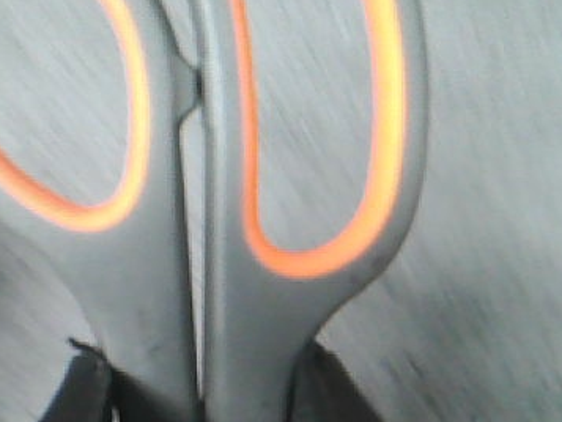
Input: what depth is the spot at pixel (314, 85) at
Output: 27.0 cm
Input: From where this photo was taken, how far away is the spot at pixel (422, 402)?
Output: 22.9 cm
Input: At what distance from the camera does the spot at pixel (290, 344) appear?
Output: 10.1 cm
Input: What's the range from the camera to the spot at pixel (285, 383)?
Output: 10.3 cm
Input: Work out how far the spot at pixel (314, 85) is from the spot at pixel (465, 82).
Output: 5.1 cm
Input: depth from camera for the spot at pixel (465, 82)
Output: 26.9 cm
